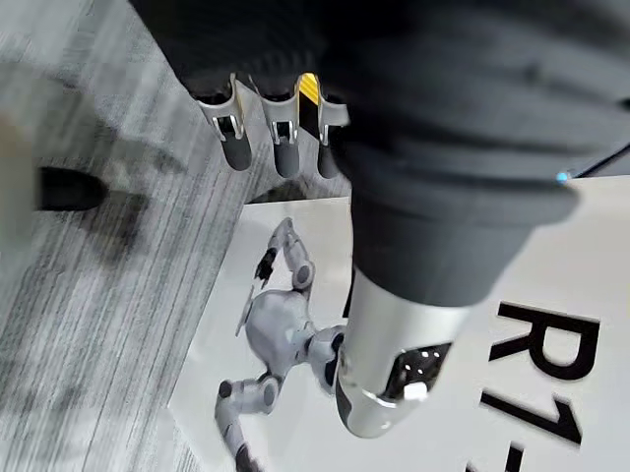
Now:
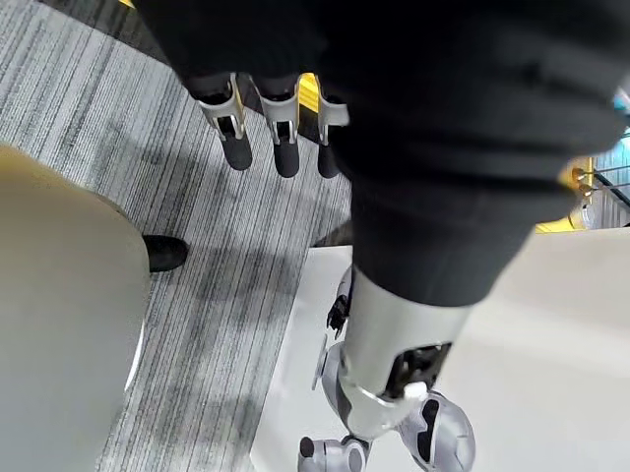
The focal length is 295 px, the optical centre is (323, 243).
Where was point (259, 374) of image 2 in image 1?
[183, 327]
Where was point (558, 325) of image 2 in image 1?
hidden
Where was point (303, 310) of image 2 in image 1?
[233, 263]
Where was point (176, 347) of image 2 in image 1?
[88, 295]
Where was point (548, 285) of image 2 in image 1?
hidden
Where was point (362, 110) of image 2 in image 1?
on the gripper
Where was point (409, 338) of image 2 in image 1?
on the gripper
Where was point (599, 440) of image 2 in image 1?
[465, 352]
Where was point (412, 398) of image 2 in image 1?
on the gripper
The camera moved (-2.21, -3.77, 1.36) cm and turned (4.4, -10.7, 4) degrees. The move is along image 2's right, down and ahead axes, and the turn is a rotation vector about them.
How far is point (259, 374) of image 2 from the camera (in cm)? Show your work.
Same point in image 1: (183, 327)
Lens distortion: small
Corrected for the turn = (183, 327) rotated by (-4.4, 10.7, -4) degrees = (250, 353)
Parallax in y = 353 - 374 = -21 px
Pixels from centre = 353 - 243 = 110 px
Depth = (focal length · move down - pixels from centre · move ahead) / parallax = (295 · (-3.77) - 110 · 1.36) / (-21) = (-1112.15 - 149.6) / (-21) = -1261.75 / (-21) = 60.1 cm
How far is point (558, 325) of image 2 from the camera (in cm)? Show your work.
Same point in image 1: hidden, so can't triangulate
Estimated depth ≈ 25.0 cm
